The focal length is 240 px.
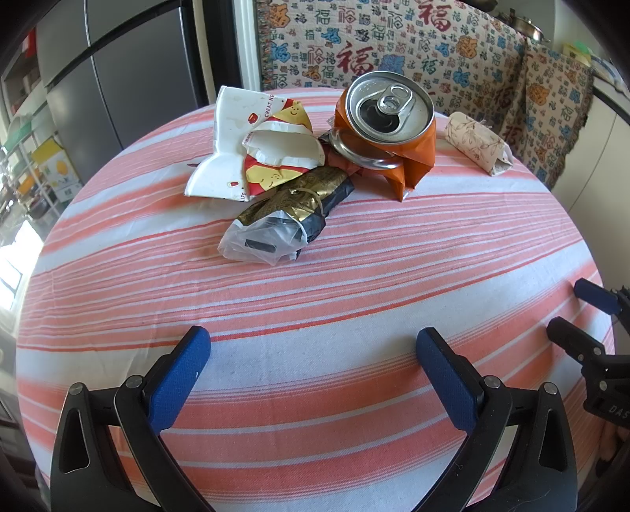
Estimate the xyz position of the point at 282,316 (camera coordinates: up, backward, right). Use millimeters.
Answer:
(-26, -116, -15)

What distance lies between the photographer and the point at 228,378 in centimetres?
9.6

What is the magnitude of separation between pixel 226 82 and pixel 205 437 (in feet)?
2.63

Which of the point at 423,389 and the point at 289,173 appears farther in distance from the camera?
the point at 289,173

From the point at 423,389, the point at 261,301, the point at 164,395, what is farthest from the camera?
the point at 261,301

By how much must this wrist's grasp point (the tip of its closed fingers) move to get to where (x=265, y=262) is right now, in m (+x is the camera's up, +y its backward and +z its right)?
(0.035, -0.001, -0.026)

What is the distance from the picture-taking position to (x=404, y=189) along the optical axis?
169 mm

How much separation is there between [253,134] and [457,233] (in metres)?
0.16

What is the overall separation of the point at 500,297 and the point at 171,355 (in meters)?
0.18

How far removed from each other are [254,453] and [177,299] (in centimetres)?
9.0

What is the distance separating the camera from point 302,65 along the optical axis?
56.4 centimetres

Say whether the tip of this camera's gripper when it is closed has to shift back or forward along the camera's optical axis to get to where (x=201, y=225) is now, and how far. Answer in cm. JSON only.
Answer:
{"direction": "forward", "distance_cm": 2.3}

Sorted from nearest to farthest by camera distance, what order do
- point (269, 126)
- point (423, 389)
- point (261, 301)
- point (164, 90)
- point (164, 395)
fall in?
point (164, 395), point (423, 389), point (261, 301), point (269, 126), point (164, 90)

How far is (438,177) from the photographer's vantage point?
191 millimetres

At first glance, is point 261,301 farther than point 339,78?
No

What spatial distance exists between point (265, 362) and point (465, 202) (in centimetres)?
19.0

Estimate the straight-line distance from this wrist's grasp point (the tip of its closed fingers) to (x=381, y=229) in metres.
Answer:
0.07

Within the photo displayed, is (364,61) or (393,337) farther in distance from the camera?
(364,61)

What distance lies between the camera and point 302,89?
1.145ft

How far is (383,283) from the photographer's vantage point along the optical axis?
126 millimetres

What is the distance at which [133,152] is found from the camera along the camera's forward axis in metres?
0.24

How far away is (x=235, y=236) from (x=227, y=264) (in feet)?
0.08

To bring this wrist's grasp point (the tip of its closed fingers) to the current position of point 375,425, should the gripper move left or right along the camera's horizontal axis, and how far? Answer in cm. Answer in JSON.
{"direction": "right", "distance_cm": 2.7}

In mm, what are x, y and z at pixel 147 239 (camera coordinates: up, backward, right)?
(17, -147, -121)

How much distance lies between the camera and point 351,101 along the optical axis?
0.12 m

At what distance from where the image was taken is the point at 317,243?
0.470 ft

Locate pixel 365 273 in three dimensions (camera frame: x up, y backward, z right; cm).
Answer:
(-0.6, -13.0, 2.9)
